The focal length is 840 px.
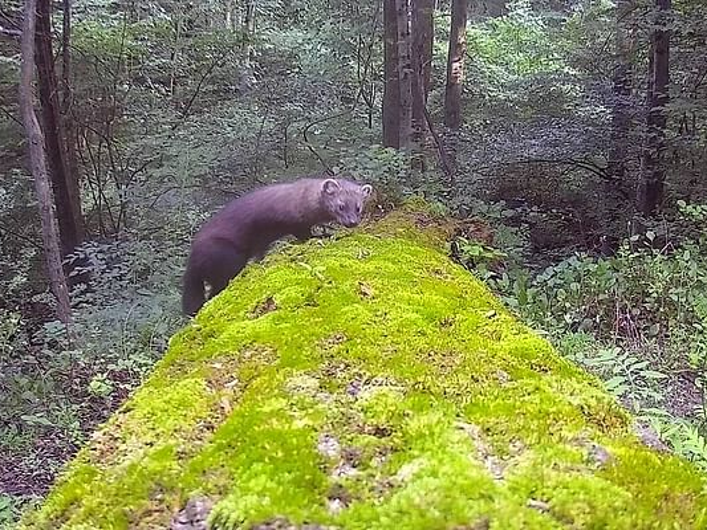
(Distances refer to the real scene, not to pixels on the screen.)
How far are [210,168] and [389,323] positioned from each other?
11.0ft

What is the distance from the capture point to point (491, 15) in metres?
5.61

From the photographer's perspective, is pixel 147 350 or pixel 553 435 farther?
pixel 147 350

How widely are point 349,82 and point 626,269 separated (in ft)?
7.56

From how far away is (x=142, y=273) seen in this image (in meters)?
4.38

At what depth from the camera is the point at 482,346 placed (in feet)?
5.35

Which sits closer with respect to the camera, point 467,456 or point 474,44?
point 467,456

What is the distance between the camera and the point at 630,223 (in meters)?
5.01

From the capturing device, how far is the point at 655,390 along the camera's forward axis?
9.78 ft

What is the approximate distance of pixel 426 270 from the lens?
2484 millimetres

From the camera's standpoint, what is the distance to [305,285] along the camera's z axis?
215 centimetres

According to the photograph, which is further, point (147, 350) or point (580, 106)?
point (580, 106)

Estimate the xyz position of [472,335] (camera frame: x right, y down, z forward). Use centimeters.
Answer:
(24, 15, 172)

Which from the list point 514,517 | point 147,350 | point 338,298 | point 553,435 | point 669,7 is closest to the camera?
point 514,517

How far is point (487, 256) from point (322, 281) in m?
1.76

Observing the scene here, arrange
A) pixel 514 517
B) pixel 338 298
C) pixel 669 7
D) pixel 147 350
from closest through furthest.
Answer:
pixel 514 517 → pixel 338 298 → pixel 147 350 → pixel 669 7

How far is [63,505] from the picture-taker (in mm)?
1235

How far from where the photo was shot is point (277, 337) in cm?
173

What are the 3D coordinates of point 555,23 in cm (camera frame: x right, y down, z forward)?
(130, -156, 537)

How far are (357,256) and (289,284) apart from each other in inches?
18.1

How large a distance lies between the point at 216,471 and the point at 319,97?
449 cm

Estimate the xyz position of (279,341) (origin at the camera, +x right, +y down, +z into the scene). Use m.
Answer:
(-0.15, 0.15, 1.71)

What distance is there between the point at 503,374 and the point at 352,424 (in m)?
0.36
